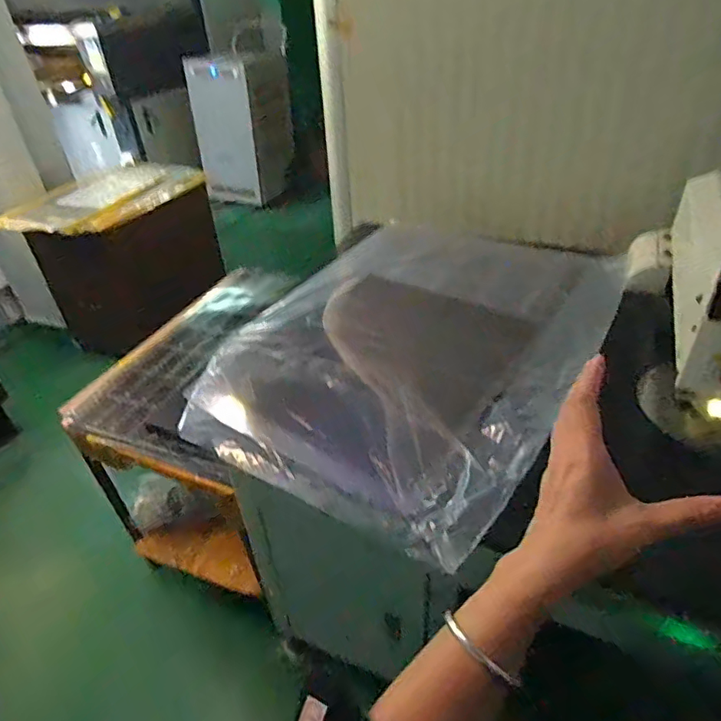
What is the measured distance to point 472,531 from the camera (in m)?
0.520

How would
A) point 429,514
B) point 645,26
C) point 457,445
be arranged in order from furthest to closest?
1. point 645,26
2. point 457,445
3. point 429,514

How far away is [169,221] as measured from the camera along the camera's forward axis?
2.001m

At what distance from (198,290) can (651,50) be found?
1.687 metres

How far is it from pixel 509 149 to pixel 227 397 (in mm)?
908

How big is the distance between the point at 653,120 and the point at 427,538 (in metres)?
0.989

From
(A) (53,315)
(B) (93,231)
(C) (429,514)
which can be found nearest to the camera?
(C) (429,514)

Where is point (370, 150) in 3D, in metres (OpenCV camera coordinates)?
(0.025, -0.514, 1.263)

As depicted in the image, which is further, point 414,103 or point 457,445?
point 414,103

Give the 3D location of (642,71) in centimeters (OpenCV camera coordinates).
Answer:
(54.4, -55.8, 99.6)

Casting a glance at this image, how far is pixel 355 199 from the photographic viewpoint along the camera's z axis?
52.56 inches

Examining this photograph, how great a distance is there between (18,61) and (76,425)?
5.876 ft

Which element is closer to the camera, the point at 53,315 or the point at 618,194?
the point at 618,194

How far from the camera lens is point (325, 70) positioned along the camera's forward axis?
1.189 m

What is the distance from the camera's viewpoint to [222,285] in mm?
1593

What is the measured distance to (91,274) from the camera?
6.293 ft

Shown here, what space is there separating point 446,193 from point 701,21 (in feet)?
1.912

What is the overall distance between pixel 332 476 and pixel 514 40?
96.7 centimetres

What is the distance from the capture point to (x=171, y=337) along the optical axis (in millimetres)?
1269

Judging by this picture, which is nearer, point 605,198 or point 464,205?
point 605,198

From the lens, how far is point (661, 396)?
0.655 metres

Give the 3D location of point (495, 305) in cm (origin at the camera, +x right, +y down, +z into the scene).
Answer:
(22.9, -9.3, 87.6)

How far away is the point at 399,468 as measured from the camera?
58.6 centimetres
